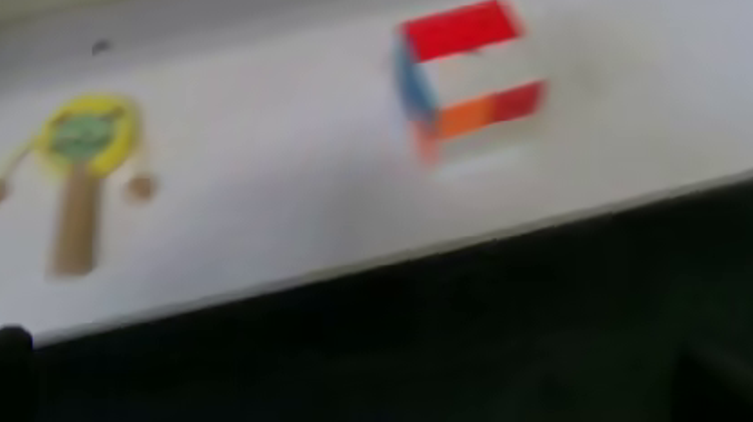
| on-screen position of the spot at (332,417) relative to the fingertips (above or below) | below |
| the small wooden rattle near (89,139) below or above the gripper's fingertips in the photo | above |
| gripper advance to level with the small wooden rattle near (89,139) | 202 mm |
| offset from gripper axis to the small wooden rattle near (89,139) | 125 mm to the left, 62 mm down |
